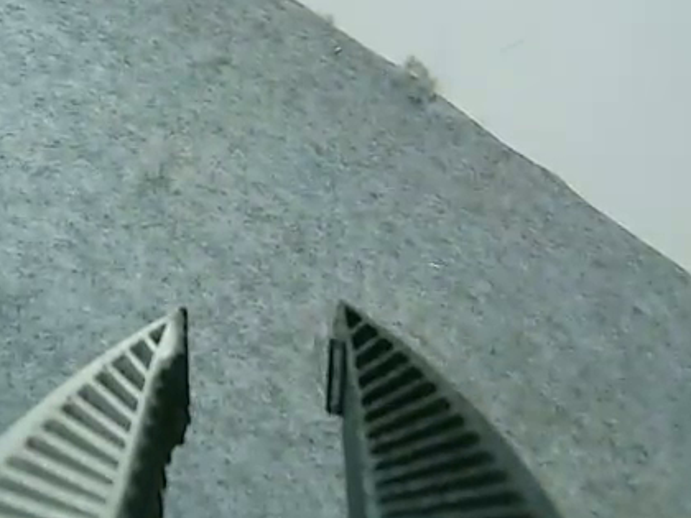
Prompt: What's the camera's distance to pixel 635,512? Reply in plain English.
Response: The z-distance from the camera to pixel 635,512 is 0.298 m.

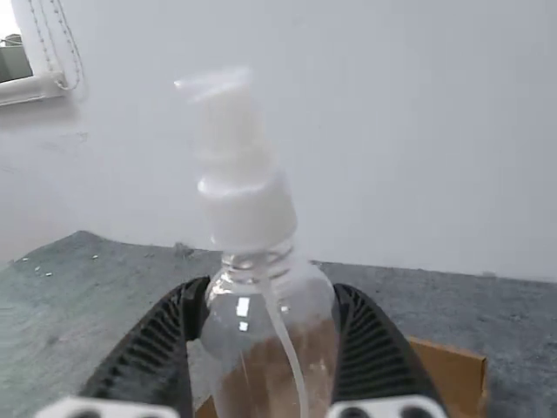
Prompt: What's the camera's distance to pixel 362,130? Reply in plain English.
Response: The z-distance from the camera to pixel 362,130 is 0.419 m.

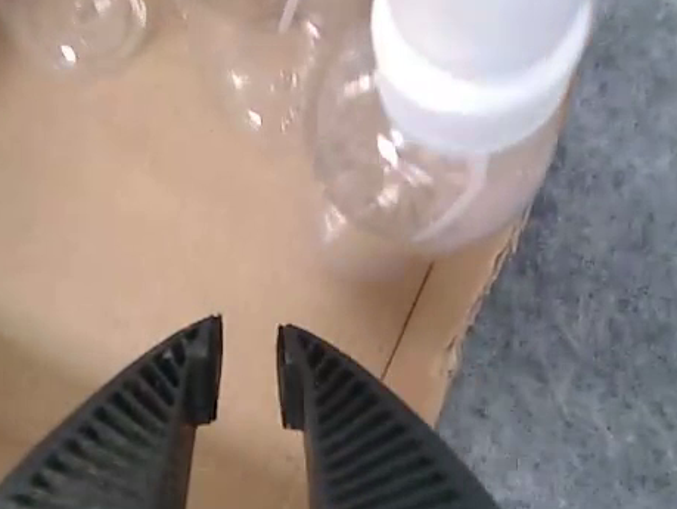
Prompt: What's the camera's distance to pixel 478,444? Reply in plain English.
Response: The z-distance from the camera to pixel 478,444 is 0.189 m.

